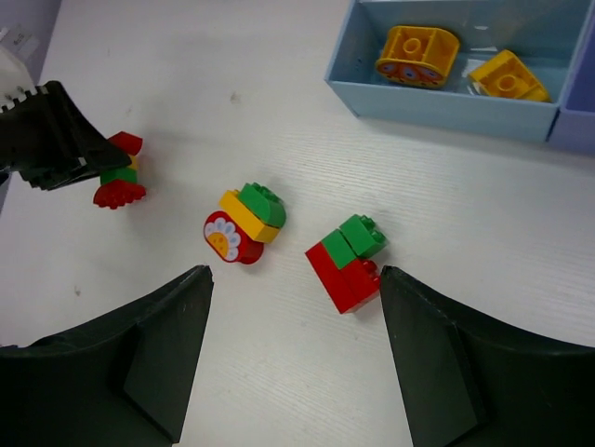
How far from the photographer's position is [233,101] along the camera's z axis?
1.444 ft

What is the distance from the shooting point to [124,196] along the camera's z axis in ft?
1.492

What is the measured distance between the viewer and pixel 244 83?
0.437 m

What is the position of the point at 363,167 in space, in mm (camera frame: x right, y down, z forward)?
(66, -52, 350)

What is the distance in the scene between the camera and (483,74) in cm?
28.9

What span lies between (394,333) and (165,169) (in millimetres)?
417

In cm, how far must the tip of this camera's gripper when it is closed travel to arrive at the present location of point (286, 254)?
22.5

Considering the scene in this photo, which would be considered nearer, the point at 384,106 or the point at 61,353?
the point at 61,353

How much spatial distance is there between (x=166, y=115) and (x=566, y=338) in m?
0.490

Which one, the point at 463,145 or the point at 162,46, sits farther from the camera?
the point at 162,46

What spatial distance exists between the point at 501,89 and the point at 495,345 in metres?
0.274

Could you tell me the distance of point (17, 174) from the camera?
0.660 meters

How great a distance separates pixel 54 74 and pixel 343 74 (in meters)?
0.602

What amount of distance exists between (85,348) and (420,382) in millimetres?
83

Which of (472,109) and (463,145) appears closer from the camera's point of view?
(472,109)

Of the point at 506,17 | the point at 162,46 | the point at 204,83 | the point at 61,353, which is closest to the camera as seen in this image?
the point at 61,353

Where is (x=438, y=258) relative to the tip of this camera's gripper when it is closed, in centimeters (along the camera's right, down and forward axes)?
(12.1, 1.0, 15.7)

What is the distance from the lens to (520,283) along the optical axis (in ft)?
0.904

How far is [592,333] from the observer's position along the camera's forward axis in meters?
0.251

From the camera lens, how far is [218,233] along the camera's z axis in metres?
0.379

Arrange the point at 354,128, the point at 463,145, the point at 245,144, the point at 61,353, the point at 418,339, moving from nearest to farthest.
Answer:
the point at 61,353 → the point at 418,339 → the point at 463,145 → the point at 354,128 → the point at 245,144

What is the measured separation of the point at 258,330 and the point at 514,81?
31.5cm

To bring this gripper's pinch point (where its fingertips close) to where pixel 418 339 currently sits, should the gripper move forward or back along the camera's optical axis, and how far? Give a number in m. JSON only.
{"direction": "back", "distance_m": 0.048}

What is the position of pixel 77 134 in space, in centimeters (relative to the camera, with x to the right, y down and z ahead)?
(-22.9, -9.2, 38.3)

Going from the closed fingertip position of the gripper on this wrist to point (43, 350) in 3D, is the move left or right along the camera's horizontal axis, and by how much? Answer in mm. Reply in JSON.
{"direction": "left", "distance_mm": 45}

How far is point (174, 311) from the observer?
0.107m

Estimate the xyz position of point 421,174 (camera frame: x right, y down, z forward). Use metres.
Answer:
(0.113, -0.042, 0.323)
